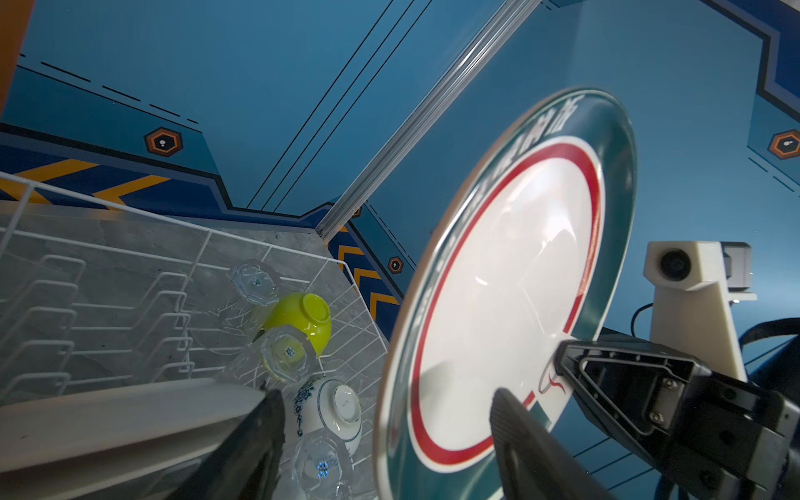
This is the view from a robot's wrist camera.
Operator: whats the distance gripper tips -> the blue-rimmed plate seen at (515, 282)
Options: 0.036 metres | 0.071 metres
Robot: 0.071 metres
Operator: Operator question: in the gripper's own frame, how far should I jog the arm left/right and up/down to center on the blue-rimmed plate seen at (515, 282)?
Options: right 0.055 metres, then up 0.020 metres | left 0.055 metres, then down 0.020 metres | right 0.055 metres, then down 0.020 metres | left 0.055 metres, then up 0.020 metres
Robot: right 0.055 metres, then up 0.020 metres
